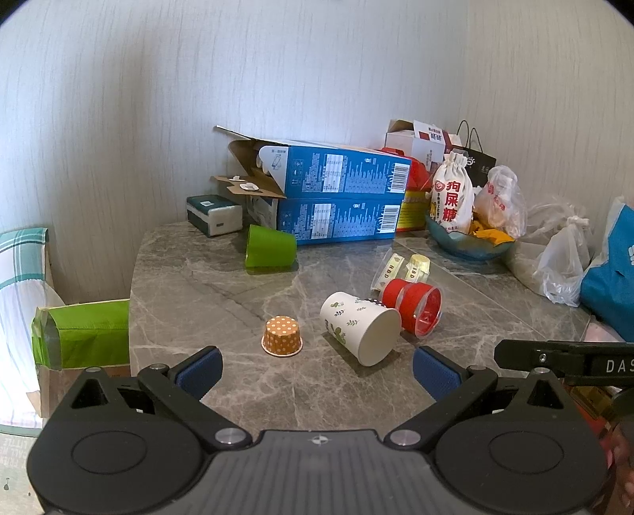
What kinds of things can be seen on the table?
Cups, cardboard boxes, plastic bags, a drawstring bag and a blue bowl
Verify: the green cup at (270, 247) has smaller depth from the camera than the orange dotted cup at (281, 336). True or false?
False.
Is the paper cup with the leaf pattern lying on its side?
Yes, the leaf-patterned paper cup is lying on its side.
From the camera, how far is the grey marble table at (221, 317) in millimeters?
About 378 mm.
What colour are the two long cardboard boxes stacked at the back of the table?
Blue
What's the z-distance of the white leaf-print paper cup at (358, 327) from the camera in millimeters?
About 303 mm.
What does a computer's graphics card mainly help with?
Rendering images and video
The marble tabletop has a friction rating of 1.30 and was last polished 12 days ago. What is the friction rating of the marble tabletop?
The marble tabletop's friction rating is 1.30.
